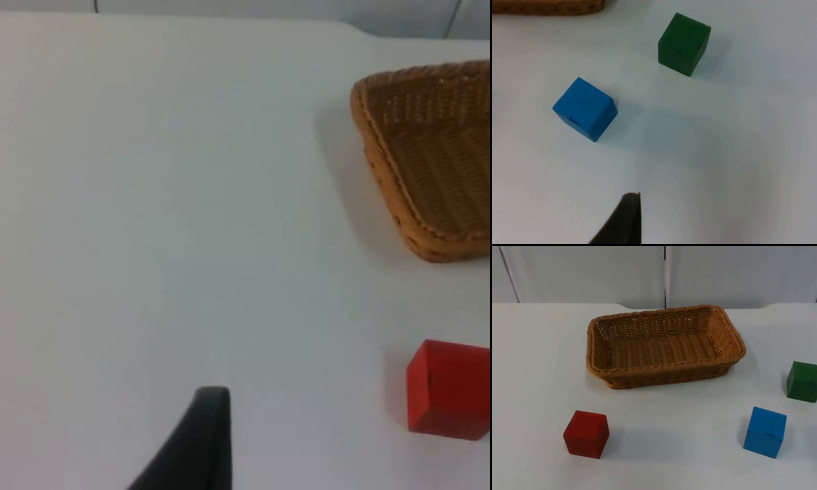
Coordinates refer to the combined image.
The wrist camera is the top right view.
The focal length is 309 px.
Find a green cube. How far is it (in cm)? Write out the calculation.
Location: (683, 44)
Edge pixels: (671, 68), (694, 20)
Size in the image = √((694 - 671)² + (68 - 20)²) = 53 px
True size ≈ 6.5 cm
Depth = focal length × true size / size in the image = 309 × 6.5 / 53 = 37.9 cm
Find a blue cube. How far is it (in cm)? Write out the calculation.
Location: (585, 108)
Edge pixels: (565, 92), (608, 125)
Size in the image = √((608 - 565)² + (125 - 92)²) = 54 px
True size ≈ 6.5 cm
Depth = focal length × true size / size in the image = 309 × 6.5 / 54 = 37.2 cm
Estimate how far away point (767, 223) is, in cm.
34.5
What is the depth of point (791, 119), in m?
0.38
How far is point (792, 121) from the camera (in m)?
0.38
